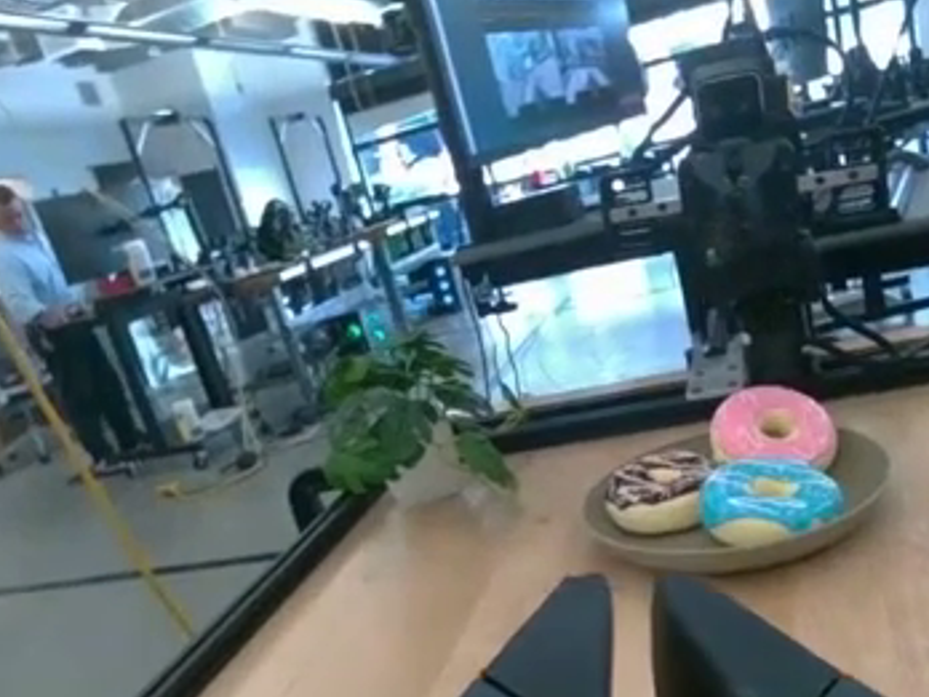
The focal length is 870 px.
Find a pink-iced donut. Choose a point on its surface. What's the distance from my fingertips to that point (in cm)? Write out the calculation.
Where the fingertips would meet: pixel (621, 592), depth: about 11.0 cm
Pink-iced donut: pixel (775, 423), depth: about 58.1 cm
Forward = object depth - fingertip depth = 58.1 - 11.0 = 47.1 cm
Right of the fingertips: about 14.8 cm
Down from the fingertips: about -3.1 cm
Distance = sqrt(forward^2 + right^2 + down^2) = sqrt(47.1^2 + 14.8^2 + (-3.1)^2) = 49.5 cm
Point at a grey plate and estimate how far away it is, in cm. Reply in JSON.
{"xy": [684, 551], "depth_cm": 49.1}
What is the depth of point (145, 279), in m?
4.068
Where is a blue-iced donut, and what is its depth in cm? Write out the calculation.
Pixel: (767, 498)
Edge pixels: (703, 503), (842, 503)
Apparent span = 842 - 703 = 139 px
True span: about 8.0 cm
Depth = focal length * true span / apparent span = 870 * 8.0 / 139 = 50.1 cm
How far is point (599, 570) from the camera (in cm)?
54.3
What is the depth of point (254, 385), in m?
4.265
